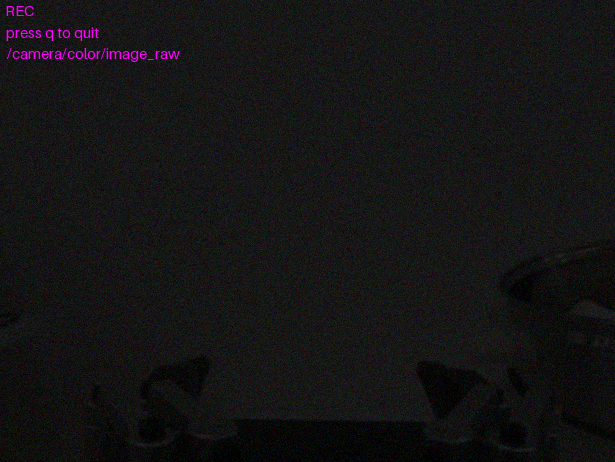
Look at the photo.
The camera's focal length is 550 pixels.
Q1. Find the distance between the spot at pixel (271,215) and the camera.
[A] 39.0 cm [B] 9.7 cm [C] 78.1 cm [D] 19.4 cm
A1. C

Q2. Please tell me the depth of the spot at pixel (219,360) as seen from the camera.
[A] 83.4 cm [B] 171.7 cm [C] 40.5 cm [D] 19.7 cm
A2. A

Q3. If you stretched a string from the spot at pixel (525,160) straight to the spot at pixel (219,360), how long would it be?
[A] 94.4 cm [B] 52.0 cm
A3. B

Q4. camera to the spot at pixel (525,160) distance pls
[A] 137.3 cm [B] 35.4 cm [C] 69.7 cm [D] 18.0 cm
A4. C

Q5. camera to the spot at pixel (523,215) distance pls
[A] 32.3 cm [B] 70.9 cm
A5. B

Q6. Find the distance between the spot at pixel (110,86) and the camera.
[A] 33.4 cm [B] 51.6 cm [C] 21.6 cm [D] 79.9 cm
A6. D

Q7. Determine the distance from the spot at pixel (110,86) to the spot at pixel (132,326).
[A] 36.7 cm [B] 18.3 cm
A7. A

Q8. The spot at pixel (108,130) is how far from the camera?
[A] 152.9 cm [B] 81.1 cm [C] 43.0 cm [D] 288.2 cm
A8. B

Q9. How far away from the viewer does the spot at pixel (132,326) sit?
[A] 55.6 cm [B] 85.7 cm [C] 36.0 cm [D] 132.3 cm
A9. B

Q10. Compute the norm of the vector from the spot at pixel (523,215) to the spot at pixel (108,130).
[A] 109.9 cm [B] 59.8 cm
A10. B

